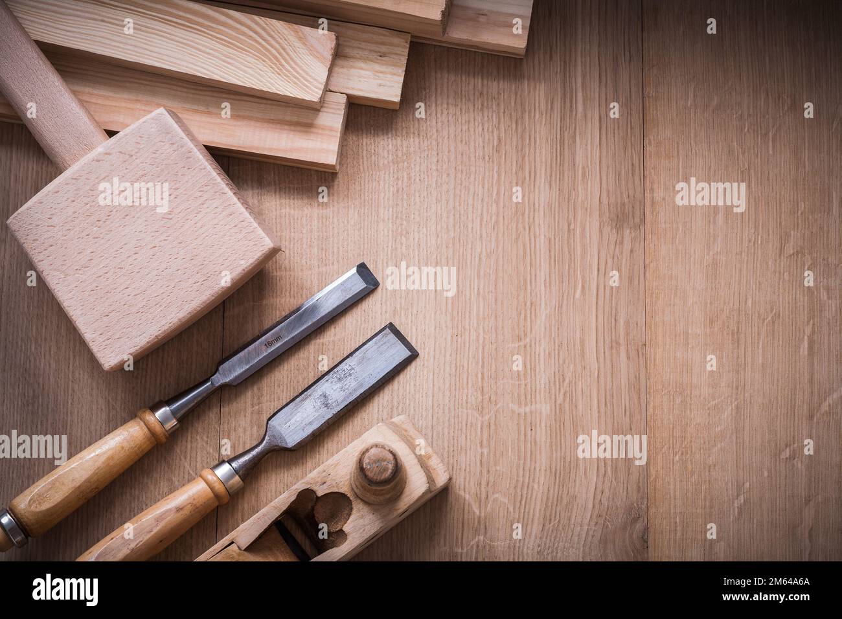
### Could you tell me whether the chisel blade at (296, 326) would fit into a gap 3 cm wide?
Yes.

### What is the longest measurement of the chisel blade at (296, 326) (cm)? Roughly is fine.
close to 12 cm

### Roughly how long would you say the wide chisel blade at (331, 395) is (cm)? Roughly is fine.
Estimated 13 cm.

